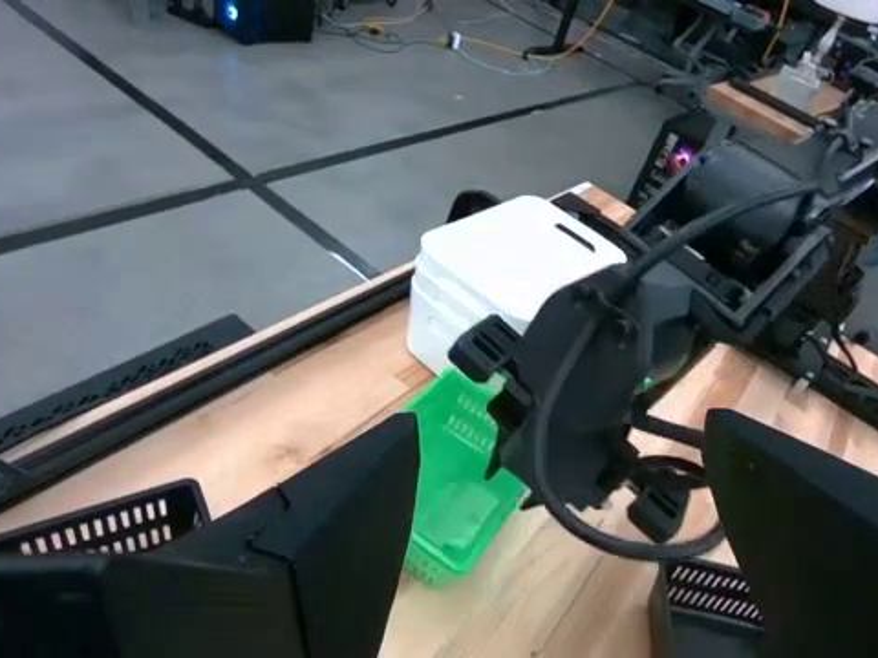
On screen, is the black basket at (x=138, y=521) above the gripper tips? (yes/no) no
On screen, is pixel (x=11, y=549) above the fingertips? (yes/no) no
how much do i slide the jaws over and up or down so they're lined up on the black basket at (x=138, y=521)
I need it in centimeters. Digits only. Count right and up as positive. (-24.6, -18.4)
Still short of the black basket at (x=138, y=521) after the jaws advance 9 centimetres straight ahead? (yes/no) yes
